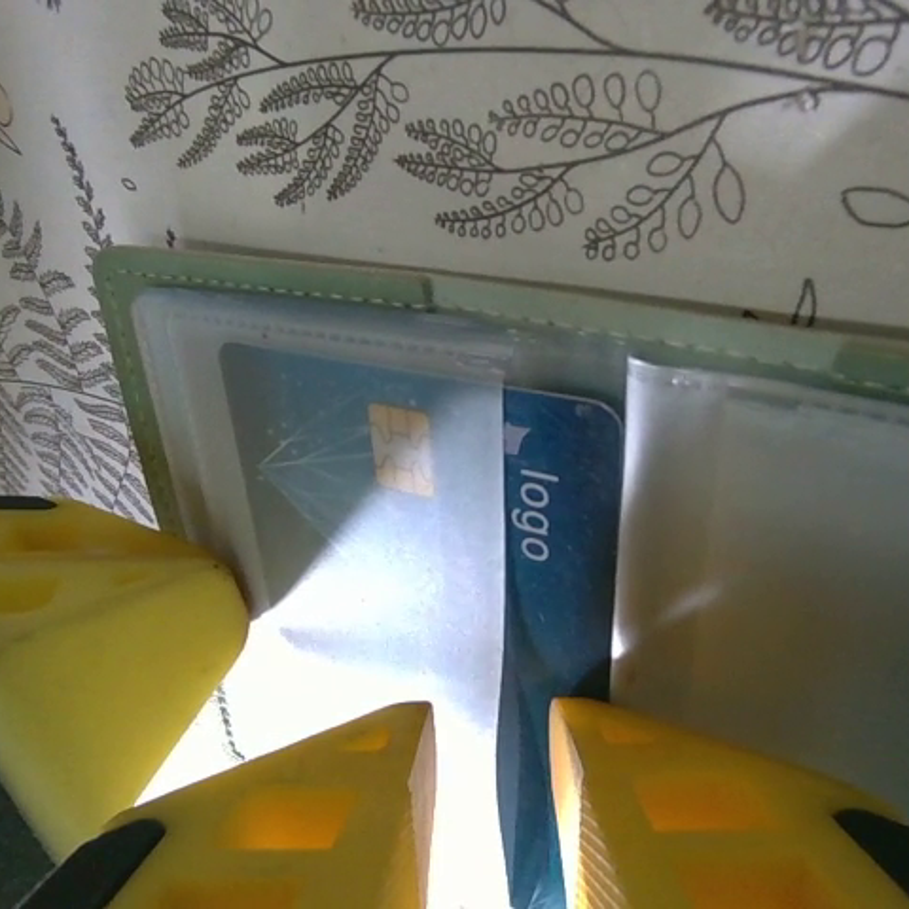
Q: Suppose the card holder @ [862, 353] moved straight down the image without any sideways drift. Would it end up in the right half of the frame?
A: yes
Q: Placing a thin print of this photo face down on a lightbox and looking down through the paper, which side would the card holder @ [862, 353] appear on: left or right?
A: left
